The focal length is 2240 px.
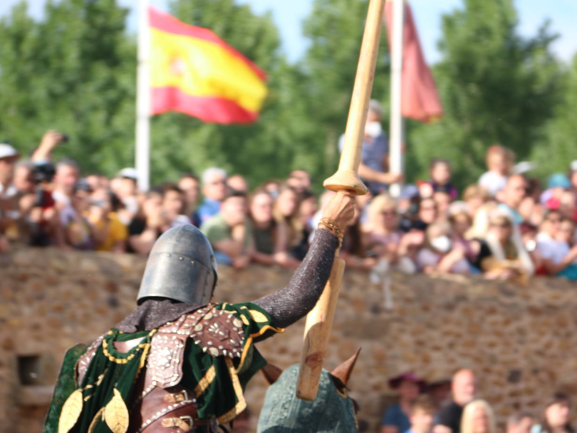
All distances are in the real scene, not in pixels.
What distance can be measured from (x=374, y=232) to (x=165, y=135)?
116ft

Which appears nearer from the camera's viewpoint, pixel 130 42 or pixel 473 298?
pixel 473 298

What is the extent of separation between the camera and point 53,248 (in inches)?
664

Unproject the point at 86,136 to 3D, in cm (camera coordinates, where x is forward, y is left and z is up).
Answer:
(5221, 471, 185)

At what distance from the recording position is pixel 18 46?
55495 mm

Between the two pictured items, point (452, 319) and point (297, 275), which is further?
point (452, 319)

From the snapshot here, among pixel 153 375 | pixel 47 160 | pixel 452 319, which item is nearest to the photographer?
pixel 153 375

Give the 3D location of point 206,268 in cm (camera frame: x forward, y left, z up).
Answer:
(870, 32, -20)

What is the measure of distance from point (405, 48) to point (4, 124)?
85.7ft

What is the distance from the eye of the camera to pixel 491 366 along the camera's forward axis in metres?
22.9

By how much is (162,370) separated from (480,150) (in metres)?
49.7

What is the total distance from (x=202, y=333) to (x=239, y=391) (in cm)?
27

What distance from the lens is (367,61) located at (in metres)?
8.53

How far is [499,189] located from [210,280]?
1378cm

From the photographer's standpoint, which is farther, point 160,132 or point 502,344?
point 160,132

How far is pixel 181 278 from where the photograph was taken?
850 cm

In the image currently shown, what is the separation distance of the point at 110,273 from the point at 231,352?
9.52 meters

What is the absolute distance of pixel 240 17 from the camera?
203 ft

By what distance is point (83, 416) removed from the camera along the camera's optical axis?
27.1ft

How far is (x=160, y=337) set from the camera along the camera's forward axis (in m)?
8.15

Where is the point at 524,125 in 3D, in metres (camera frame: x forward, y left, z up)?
(56.63, -5.97, 2.31)

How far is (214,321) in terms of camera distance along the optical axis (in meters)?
8.14

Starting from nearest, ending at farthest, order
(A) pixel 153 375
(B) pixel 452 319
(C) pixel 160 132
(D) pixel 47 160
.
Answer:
(A) pixel 153 375
(D) pixel 47 160
(B) pixel 452 319
(C) pixel 160 132
